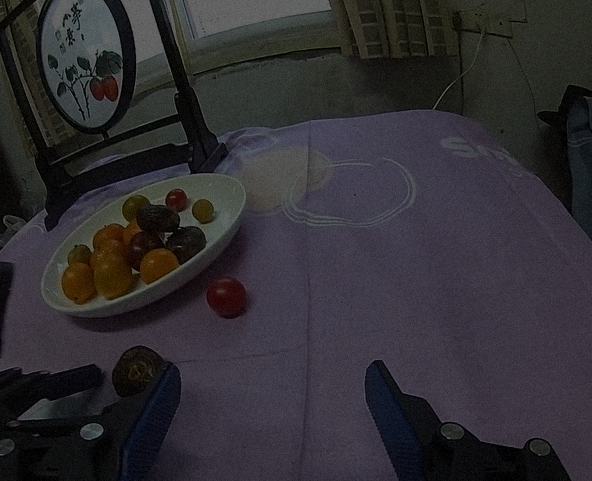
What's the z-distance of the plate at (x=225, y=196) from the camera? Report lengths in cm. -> 37.6 centimetres.
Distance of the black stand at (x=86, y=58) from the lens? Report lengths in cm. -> 38.4 centimetres.
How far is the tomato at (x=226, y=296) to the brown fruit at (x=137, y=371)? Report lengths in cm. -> 8.6 centimetres.
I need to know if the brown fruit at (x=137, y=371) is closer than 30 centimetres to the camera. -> Yes.
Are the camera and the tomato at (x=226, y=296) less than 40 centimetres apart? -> Yes.
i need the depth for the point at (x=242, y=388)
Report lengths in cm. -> 18.9 centimetres.
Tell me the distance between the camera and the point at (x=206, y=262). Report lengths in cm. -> 26.6 centimetres.
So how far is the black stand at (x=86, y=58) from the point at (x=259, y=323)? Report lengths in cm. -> 49.4 centimetres.
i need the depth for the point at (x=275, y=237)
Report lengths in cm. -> 31.5 centimetres.
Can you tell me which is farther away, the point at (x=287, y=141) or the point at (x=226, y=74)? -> The point at (x=226, y=74).
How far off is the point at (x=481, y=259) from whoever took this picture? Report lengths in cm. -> 23.2 centimetres.
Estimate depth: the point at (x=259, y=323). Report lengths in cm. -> 23.2 centimetres.
